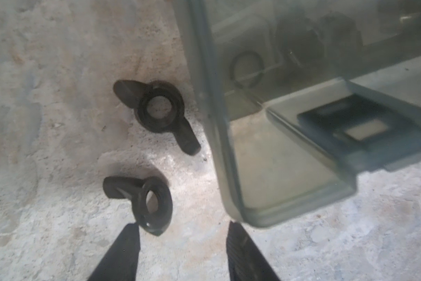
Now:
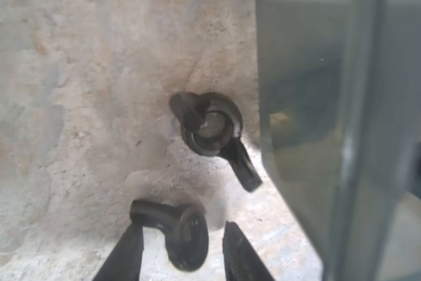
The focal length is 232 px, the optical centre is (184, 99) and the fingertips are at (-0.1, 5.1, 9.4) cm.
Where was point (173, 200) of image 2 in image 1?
[140, 175]
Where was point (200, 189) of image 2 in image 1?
[162, 164]
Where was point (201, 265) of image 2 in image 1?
[167, 228]
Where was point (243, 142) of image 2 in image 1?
[187, 118]
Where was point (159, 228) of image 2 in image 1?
[128, 198]
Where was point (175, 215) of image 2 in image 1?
[138, 185]
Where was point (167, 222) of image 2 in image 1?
[133, 191]
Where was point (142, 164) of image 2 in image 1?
[110, 146]
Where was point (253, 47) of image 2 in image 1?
[184, 41]
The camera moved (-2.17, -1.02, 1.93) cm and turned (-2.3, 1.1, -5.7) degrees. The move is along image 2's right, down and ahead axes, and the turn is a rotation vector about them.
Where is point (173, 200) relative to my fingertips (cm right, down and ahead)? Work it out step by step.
Same point in image 1: (140, 175)
Lens distortion: small
With the camera's turn undone = (140, 175) rotated by (2.3, -1.1, 5.7) degrees = (129, 160)
Parallax in x = 129 - 173 = -44 px
Pixels from centre = 129 - 184 = -55 px
Depth = (focal length * move right - pixels from centre * move ahead) / parallax = (232 * (-2.17) - (-55) * 1.93) / (-44) = (-503.44 - (-106.15)) / (-44) = -397.29 / (-44) = 9.0 cm
Right of the camera ≈ -0.4 cm
Down from the camera ≈ 3.6 cm
From the fingertips = (right, down, depth) - fingertips = (-0.4, 3.6, 9.0) - (-0.1, 5.1, 9.4) = (-0.3, -1.5, -0.4) cm
Between the fingers? maybe
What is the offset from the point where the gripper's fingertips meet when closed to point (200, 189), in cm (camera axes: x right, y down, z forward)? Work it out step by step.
Same point in image 1: (162, 164)
Lens distortion: small
With the camera's turn undone = (162, 164) rotated by (2.3, -1.1, 5.7) degrees = (152, 152)
Parallax in x = 152 - 200 = -48 px
Pixels from centre = 152 - 184 = -32 px
Depth = (focal length * move right - pixels from centre * move ahead) / parallax = (232 * (-2.17) - (-32) * 1.93) / (-48) = (-503.44 - (-61.76)) / (-48) = -441.68 / (-48) = 9.2 cm
Right of the camera ≈ 0.7 cm
Down from the camera ≈ 3.3 cm
From the fingertips = (right, down, depth) - fingertips = (0.7, 3.3, 9.2) - (-0.1, 5.1, 9.4) = (0.8, -1.8, -0.2) cm
Between the fingers? maybe
